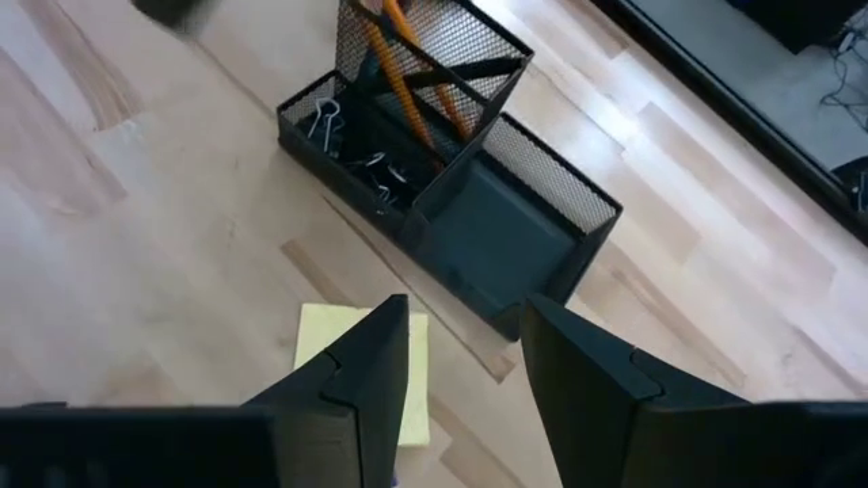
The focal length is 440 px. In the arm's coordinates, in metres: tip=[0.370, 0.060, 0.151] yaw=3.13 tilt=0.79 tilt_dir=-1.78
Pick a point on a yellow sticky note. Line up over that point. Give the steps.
Yellow sticky note: at (327, 319)
Going straight down, the gripper lands at: (394, 385)
Error right in the image ≈ -0.040 m
Error up in the image ≈ 0.037 m
Image right, in the arm's axes = (cos(yaw), sin(yaw)) = (cos(3.13), sin(3.13)) = (-1.000, 0.012)
Image up, in the arm's axes = (-sin(yaw), cos(yaw)) = (-0.012, -1.000)
Move = error right * image right + error up * image up = -0.040 * (-1.000, 0.012) + 0.037 * (-0.012, -1.000) = (0.040, -0.037) m
Target = tip + move = (0.370, 0.060) + (0.040, -0.037) = (0.410, 0.023) m
Length of the move = sqrt(0.040^2 + (-0.037)^2) = 0.054 m
Lined up before moving (within 0.02 m)? 0.054 >= 0.02, so no
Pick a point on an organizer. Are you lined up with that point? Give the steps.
Organizer: at (486, 208)
Going straight down, the gripper lands at: (394, 385)
Error right in the image ≈ 0.063 m
Error up in the image ≈ 0.124 m
Image right, in the arm's axes = (cos(yaw), sin(yaw)) = (cos(3.13), sin(3.13)) = (-1.000, 0.012)
Image up, in the arm's axes = (-sin(yaw), cos(yaw)) = (-0.012, -1.000)
Move = error right * image right + error up * image up = 0.063 * (-1.000, 0.012) + 0.124 * (-0.012, -1.000) = (-0.064, -0.123) m
Target = tip + move = (0.370, 0.060) + (-0.064, -0.123) = (0.306, -0.063) m
Length of the move = sqrt((-0.064)^2 + (-0.123)^2) = 0.139 m
Lined up (within 0.02 m)? 0.139 >= 0.02, so no
